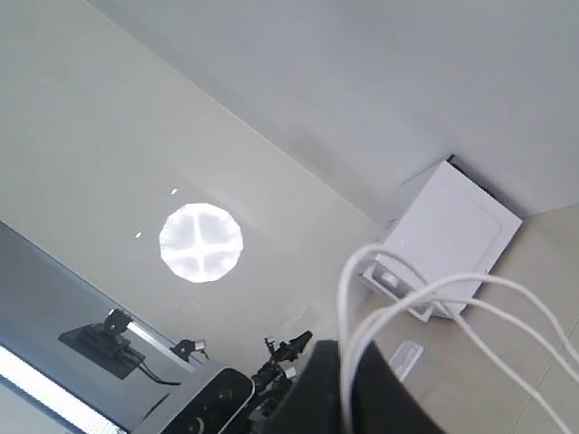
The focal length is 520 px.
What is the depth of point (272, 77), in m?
1.647
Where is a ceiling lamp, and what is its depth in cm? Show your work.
Position in the image: (200, 241)
Edge pixels: (163, 227), (238, 259)
Size in pixels = √((238 − 163)² + (259 − 227)²) = 82 px
Actual size ≈ 33.3 cm
Distance = focal length × actual size ÷ size in pixels = 520 × 33.3 ÷ 82 = 211.2 cm
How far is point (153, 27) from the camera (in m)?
1.926
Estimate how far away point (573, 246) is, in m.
1.034
